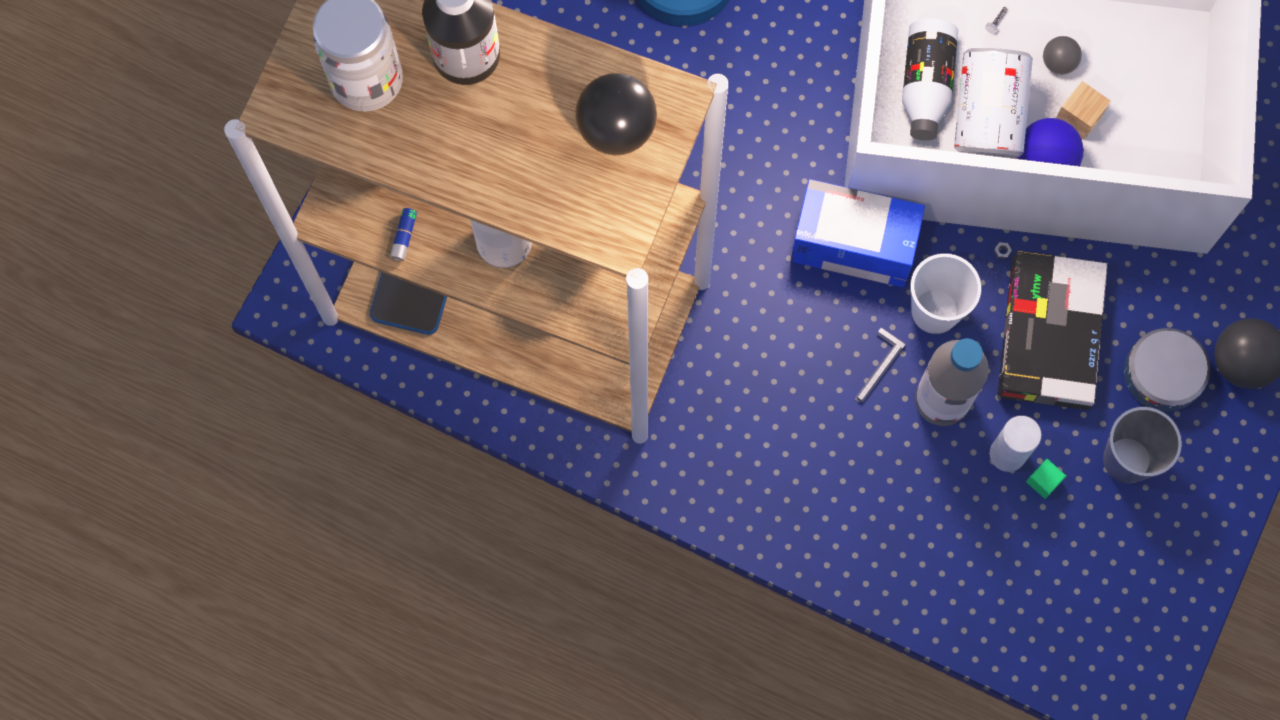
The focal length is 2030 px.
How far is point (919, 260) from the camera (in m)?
2.209
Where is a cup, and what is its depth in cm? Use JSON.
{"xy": [943, 292], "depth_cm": 219.4}
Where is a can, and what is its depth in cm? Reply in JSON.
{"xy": [993, 102], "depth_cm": 214.1}
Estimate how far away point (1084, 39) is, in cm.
227.7
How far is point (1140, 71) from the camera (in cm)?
226.6
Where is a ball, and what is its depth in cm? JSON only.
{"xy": [616, 114], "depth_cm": 161.8}
